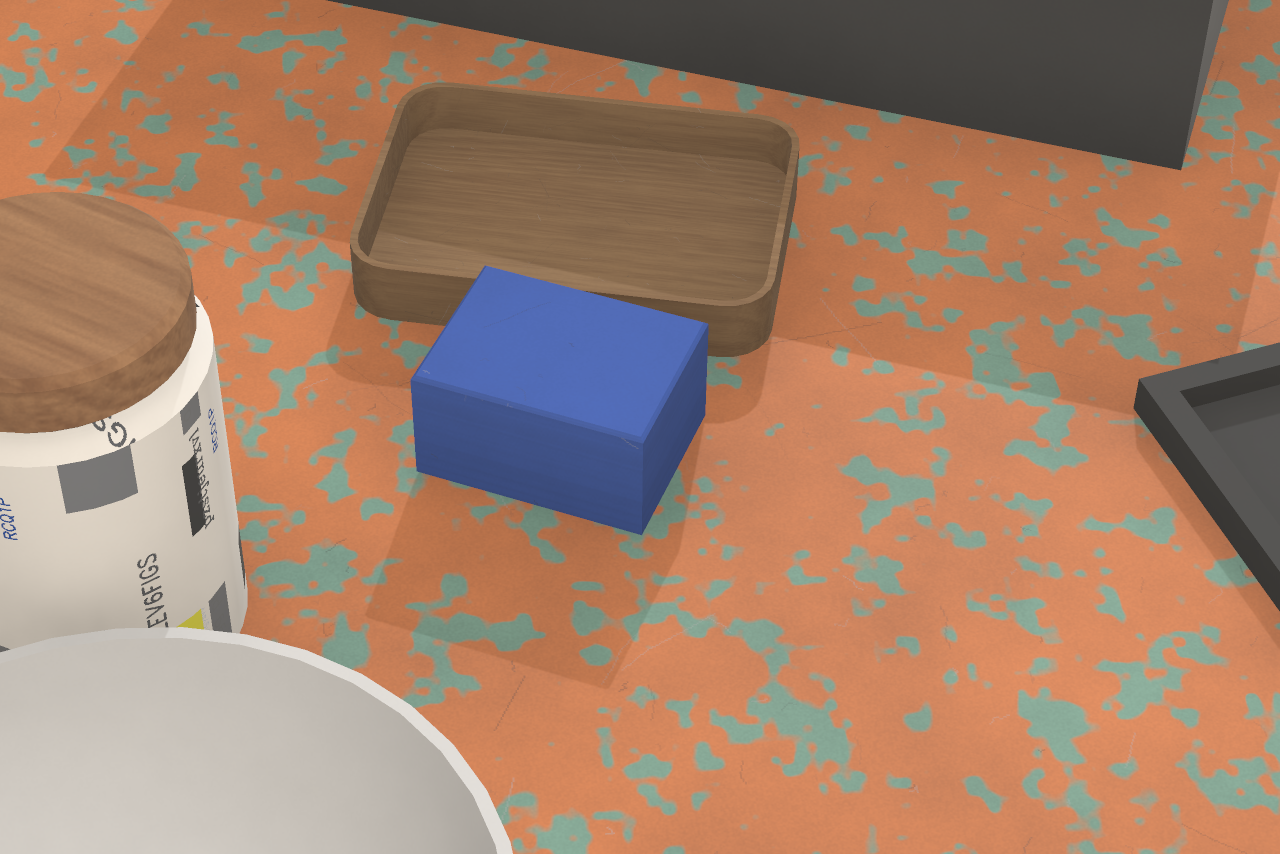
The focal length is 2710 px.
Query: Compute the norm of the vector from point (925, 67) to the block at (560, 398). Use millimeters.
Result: 181
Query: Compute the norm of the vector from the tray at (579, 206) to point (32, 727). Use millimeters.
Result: 236
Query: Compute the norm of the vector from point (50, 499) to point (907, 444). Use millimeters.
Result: 224
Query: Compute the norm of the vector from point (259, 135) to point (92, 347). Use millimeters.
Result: 230
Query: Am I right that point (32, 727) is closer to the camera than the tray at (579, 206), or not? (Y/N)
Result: Y
